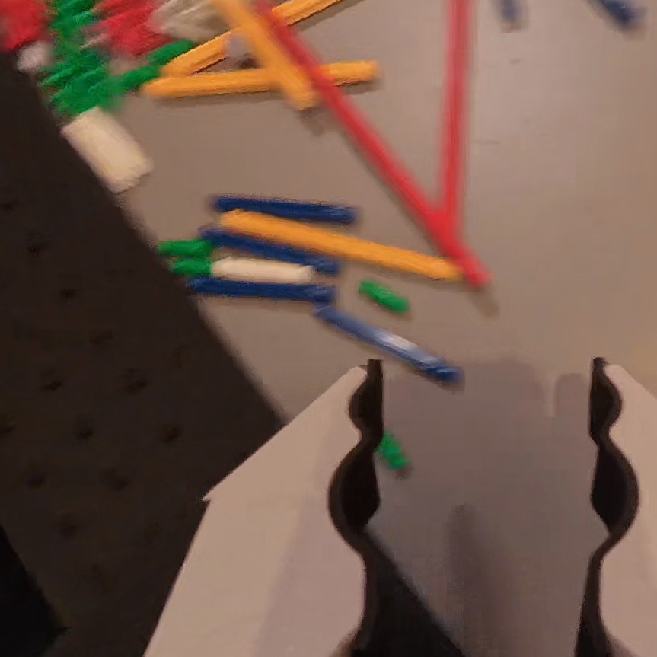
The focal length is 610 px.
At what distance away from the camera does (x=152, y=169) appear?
0.869ft

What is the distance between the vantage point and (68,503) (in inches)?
8.76

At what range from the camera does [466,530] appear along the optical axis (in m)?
0.182

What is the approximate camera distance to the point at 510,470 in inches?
7.10

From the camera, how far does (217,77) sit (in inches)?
9.95

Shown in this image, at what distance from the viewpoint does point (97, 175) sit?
0.266 metres

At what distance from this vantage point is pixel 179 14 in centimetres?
26.6

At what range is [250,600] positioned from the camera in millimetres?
76

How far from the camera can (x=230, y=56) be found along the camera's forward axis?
25.4cm
